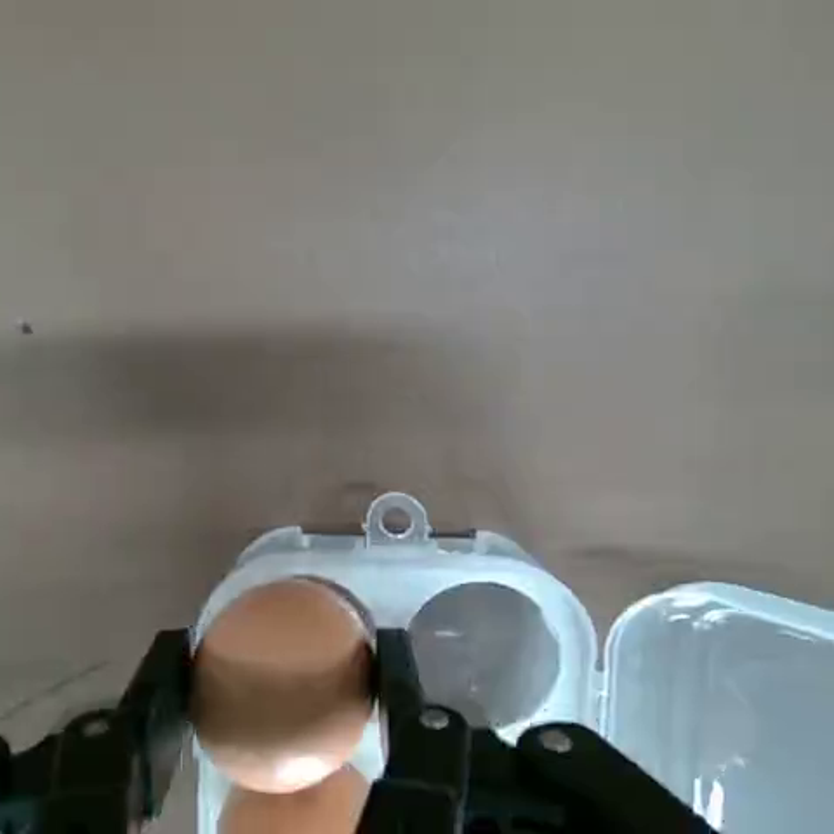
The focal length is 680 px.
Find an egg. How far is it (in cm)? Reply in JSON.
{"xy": [280, 699], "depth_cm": 14.1}
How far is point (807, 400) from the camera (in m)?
0.191
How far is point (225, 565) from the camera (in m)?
0.205
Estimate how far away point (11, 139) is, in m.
0.190
